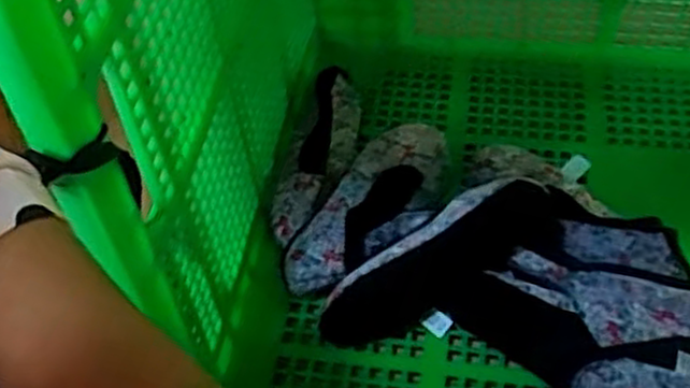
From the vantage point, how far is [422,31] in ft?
3.346

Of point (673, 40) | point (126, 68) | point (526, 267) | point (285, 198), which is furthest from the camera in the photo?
point (673, 40)

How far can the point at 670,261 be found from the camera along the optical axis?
0.783 m

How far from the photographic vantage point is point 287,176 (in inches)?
34.50

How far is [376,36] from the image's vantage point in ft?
3.359

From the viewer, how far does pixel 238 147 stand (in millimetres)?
772

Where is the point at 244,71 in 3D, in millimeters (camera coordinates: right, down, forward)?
(-95, -116, 789)

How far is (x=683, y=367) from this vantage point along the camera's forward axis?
2.188 feet

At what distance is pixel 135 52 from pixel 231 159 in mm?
227

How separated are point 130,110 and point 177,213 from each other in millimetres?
124

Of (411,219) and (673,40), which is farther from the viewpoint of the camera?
(673,40)

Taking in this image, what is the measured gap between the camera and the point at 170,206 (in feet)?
2.046

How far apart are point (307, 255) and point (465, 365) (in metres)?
0.179

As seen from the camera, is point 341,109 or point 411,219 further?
point 341,109

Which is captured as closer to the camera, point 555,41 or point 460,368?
point 460,368

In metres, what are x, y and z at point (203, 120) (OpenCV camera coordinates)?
(-0.114, -0.059, 0.673)

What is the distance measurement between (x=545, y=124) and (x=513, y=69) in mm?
83

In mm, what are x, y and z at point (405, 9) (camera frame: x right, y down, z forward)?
(73, -222, 997)

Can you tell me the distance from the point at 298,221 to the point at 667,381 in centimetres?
36.8

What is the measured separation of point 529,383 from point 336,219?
9.15 inches

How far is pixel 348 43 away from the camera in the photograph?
1.029 m

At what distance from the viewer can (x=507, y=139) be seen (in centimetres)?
95.2

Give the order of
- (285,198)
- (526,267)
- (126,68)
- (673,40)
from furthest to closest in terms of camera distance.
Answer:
(673,40) > (285,198) > (526,267) > (126,68)
